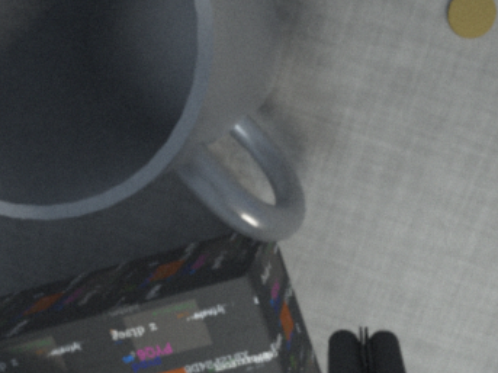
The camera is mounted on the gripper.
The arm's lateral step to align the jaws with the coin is 1.7 inches to the right.
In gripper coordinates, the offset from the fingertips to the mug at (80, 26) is 4.1 inches to the left, 3.8 inches up and 2.5 inches forward.
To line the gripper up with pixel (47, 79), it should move 4.1 inches to the left and 3.1 inches up.
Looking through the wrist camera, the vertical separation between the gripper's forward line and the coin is 4.0 inches up.
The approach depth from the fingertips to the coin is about 2.7 inches.
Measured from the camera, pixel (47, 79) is 6.5 inches away.
